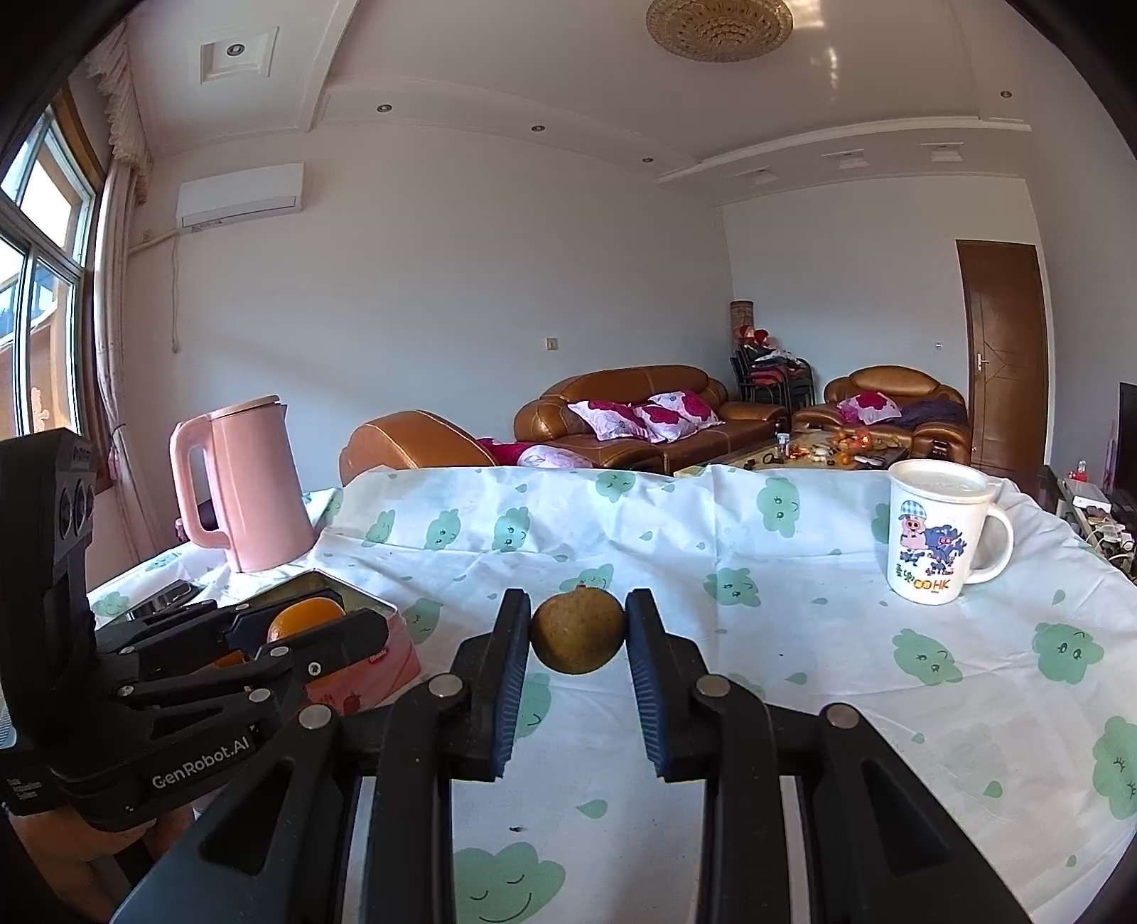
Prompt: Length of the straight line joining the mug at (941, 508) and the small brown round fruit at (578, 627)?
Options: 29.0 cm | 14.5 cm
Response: 29.0 cm

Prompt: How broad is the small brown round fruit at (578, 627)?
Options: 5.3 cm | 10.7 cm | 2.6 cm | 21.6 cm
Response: 2.6 cm

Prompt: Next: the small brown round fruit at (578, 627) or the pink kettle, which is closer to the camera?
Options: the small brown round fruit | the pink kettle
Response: the small brown round fruit

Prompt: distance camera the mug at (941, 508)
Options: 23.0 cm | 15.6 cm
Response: 23.0 cm

